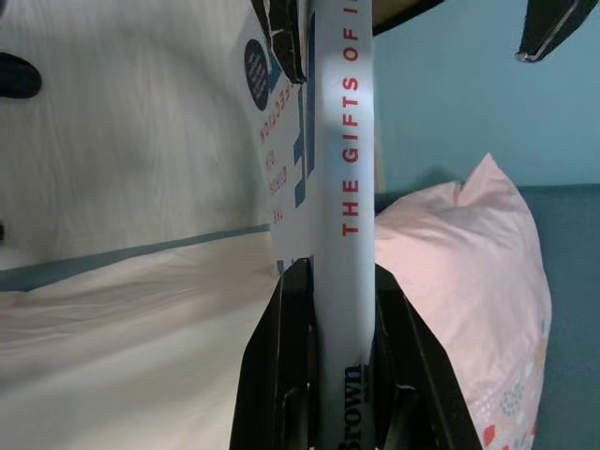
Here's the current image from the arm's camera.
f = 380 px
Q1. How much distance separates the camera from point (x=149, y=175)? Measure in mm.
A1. 740

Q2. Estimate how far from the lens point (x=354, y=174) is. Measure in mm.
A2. 78

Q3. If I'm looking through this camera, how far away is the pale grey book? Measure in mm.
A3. 77

